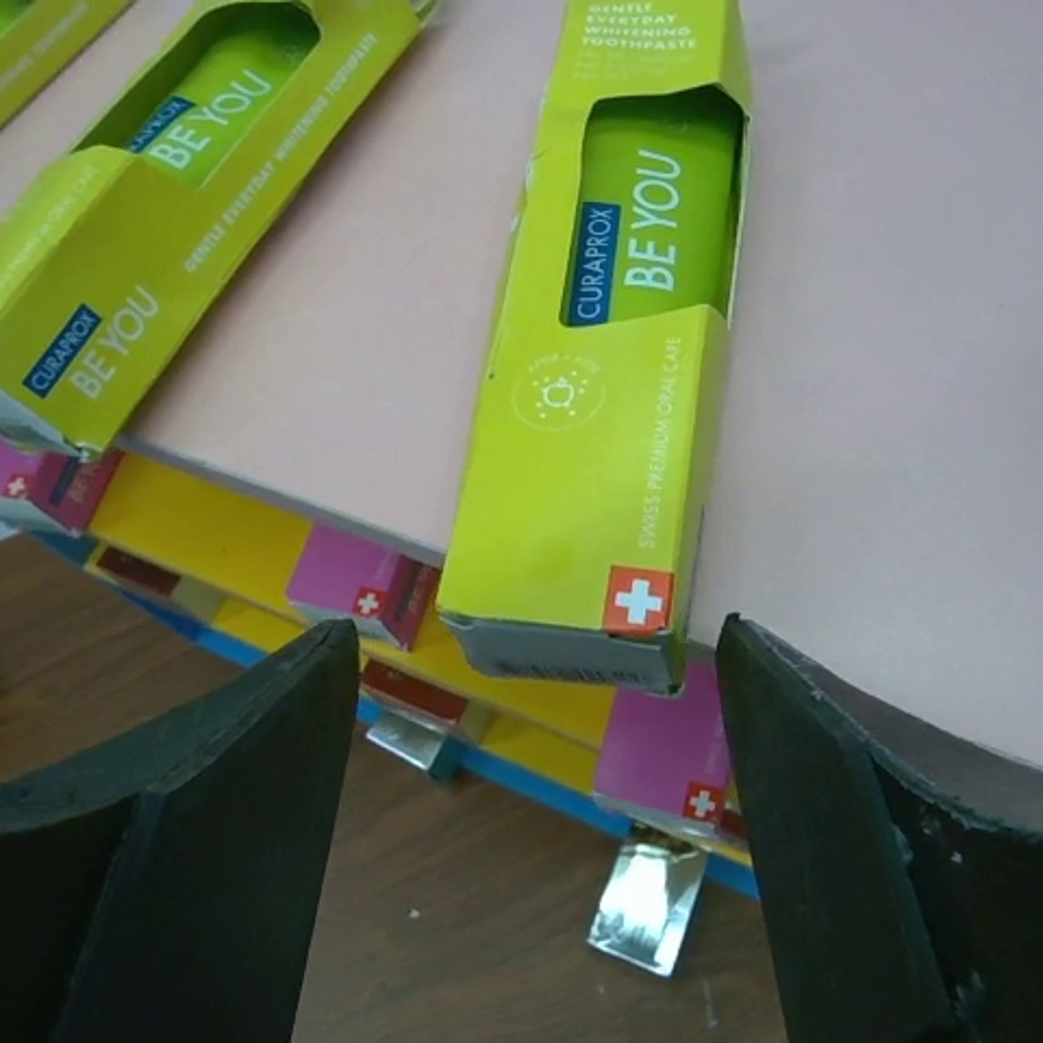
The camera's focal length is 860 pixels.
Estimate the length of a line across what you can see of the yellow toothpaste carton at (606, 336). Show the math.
Actual size ~ 4.1 cm
Endpoints: (496, 320), (724, 353)
Size in pixels = sqrt((724 - 496)**2 + (353 - 320)**2) = 230 px
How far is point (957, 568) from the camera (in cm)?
15.3
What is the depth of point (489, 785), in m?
0.556
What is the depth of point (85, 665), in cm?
64.9
